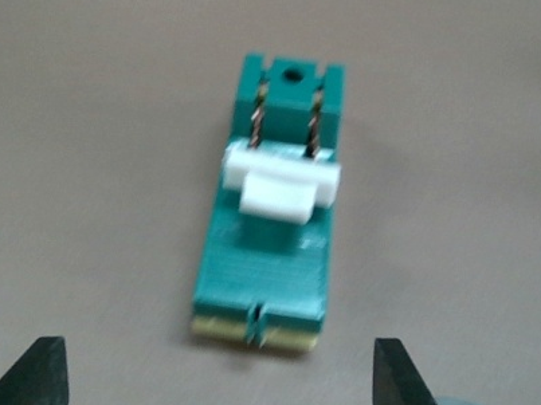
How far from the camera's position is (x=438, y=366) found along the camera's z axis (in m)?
0.187

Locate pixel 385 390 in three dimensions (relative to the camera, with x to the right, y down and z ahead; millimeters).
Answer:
(30, 49, 138)

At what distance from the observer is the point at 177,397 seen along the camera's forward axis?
0.176 m

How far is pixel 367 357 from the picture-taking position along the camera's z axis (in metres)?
0.188

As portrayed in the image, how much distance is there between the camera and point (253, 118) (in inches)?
7.80

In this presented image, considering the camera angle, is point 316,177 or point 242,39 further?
point 242,39

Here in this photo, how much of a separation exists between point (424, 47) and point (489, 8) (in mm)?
63

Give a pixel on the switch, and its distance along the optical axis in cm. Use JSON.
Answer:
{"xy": [273, 213], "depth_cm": 16.7}

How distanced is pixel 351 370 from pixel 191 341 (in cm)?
5.7

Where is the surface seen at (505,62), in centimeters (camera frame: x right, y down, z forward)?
(13.2, -7.9, 28.8)

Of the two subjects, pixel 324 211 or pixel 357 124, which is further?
pixel 357 124

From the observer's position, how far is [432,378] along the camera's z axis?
185mm

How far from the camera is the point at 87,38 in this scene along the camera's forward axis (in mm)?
277

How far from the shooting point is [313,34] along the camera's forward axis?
0.954 ft

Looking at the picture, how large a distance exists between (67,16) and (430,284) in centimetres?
23.8

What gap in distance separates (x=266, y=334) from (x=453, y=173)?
120 mm

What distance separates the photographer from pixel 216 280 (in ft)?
0.559

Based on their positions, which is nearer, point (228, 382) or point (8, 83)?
point (228, 382)
